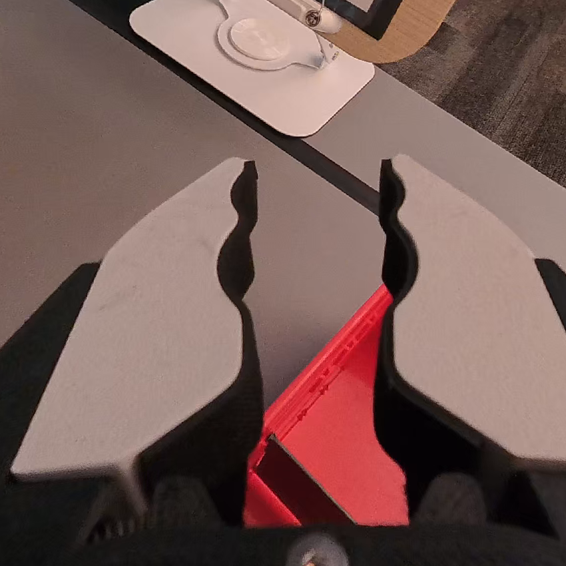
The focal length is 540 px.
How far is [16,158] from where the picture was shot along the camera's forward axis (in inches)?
16.55

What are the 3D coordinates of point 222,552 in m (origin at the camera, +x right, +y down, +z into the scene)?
(-0.005, 0.025, 0.057)

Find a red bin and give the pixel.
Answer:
[329,407]

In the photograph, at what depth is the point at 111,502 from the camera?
0.224 ft

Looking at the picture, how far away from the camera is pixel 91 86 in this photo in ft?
1.529

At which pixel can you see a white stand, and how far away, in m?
(260, 61), 0.514 m

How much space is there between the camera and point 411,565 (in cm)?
5.5

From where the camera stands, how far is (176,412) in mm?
74

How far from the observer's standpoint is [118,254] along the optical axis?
100mm

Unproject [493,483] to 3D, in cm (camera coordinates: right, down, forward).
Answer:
(2.5, 2.3, 6.7)

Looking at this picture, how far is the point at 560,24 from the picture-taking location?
207.4 cm

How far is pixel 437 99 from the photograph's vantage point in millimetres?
1662
